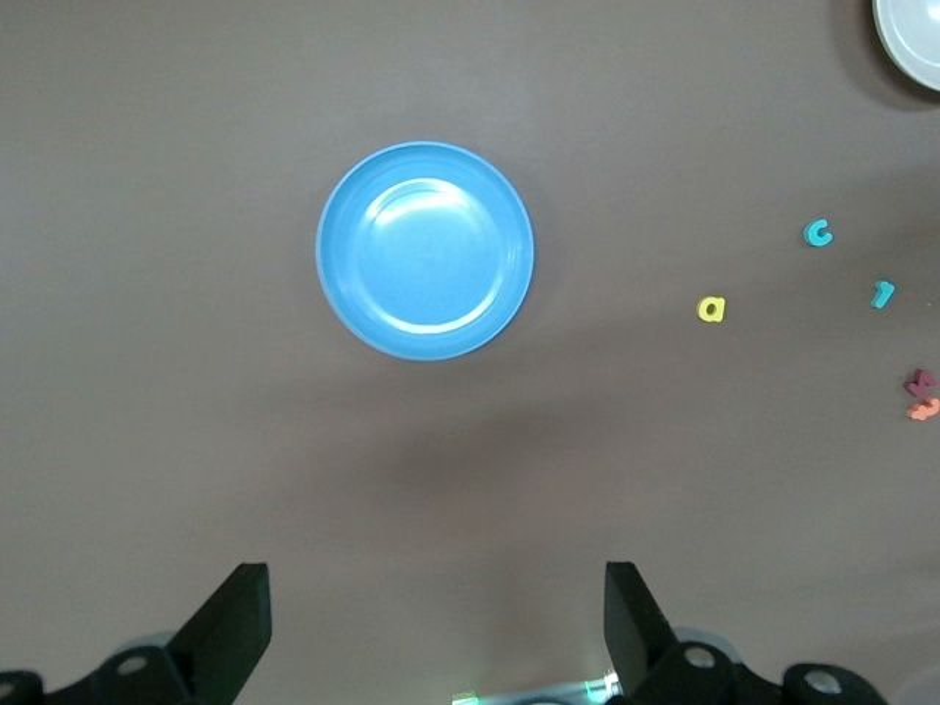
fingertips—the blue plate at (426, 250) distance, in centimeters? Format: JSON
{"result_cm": 41.1}
